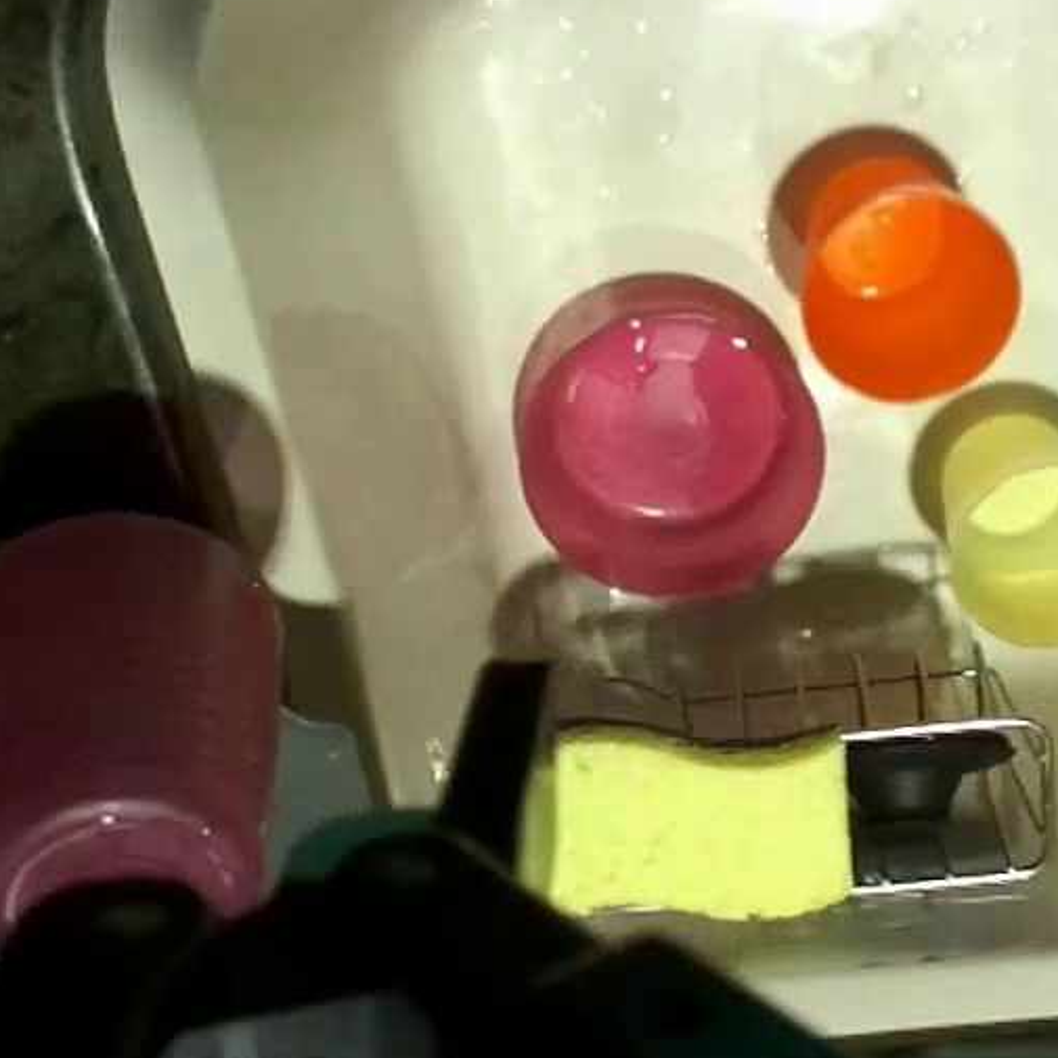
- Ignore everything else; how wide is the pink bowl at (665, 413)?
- 12.1 centimeters
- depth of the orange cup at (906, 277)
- 54.4 centimeters
